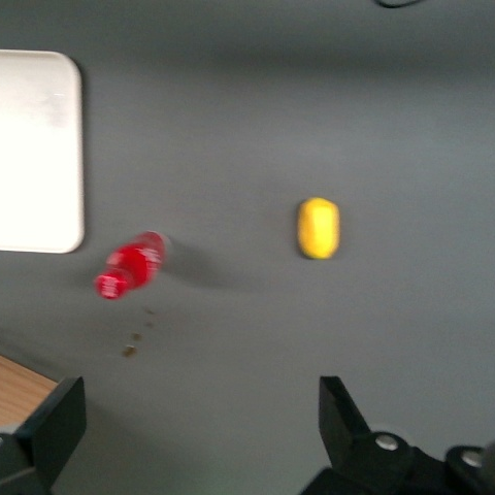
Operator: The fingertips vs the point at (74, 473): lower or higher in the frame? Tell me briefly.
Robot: The fingertips are higher in the frame.
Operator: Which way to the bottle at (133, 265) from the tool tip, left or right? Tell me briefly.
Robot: In this image, the bottle at (133, 265) sits on the gripper's left.
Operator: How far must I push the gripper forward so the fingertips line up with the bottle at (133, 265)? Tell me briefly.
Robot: To be level with the bottle at (133, 265), the gripper must still advance 27.9 centimeters.
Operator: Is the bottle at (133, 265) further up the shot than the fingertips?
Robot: Yes.
